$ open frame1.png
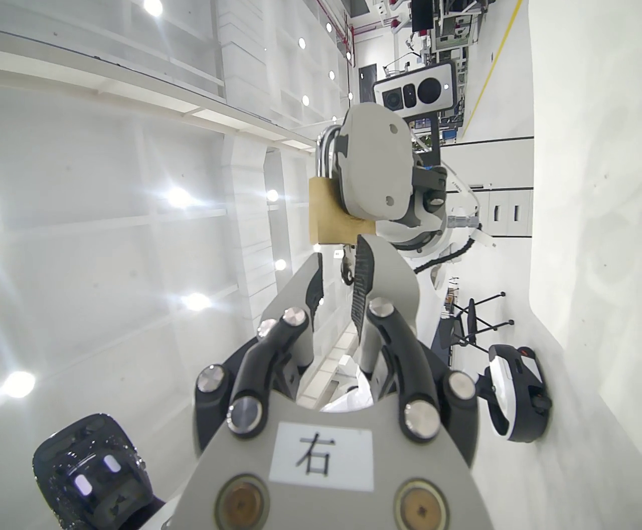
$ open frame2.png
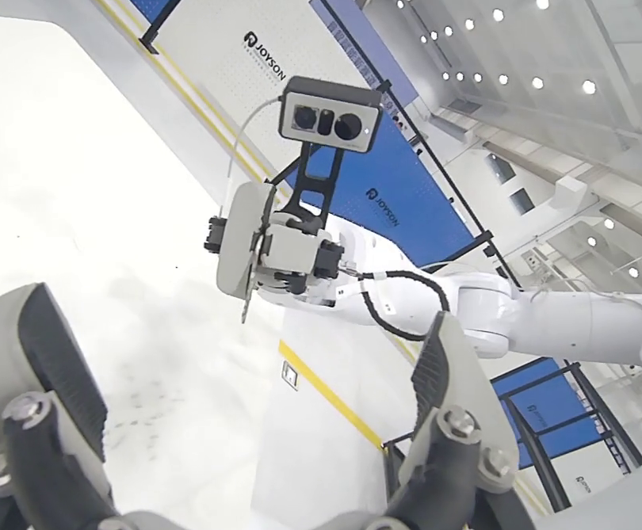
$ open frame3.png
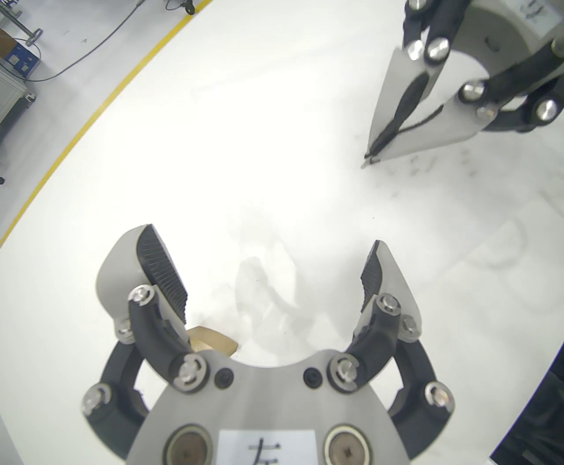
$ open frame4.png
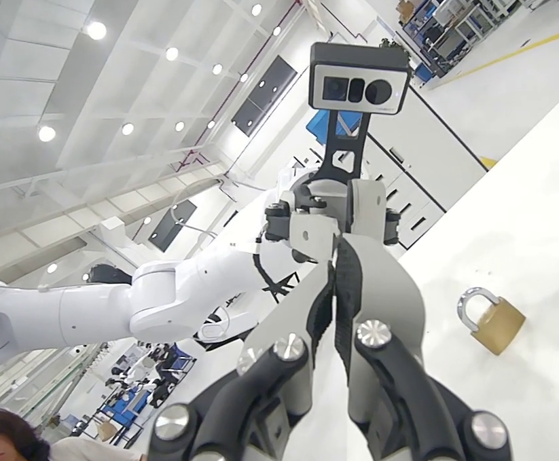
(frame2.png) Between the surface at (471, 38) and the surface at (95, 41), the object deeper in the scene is the surface at (471, 38).
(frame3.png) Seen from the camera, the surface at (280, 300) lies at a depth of 0.19m.
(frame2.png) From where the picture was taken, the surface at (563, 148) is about 6.37m away.
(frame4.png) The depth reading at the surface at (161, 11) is 3.97m.
